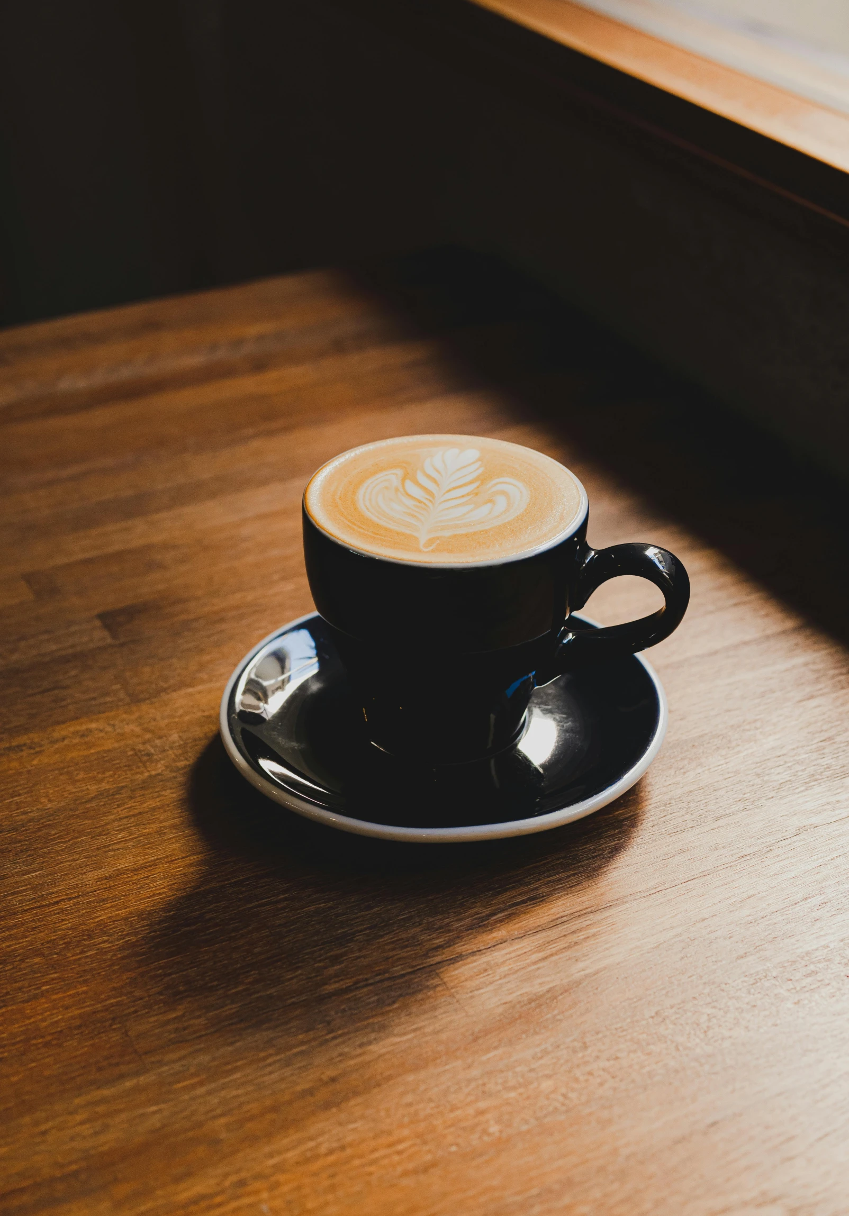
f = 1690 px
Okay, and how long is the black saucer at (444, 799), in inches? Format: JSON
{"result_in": 5.7}
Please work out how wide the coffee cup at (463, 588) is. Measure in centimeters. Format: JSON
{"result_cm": 10.6}
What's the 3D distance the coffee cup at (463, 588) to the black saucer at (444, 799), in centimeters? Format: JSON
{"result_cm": 7.8}
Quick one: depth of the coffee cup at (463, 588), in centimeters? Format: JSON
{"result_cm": 51.5}
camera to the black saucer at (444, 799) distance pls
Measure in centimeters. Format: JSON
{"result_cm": 55.1}
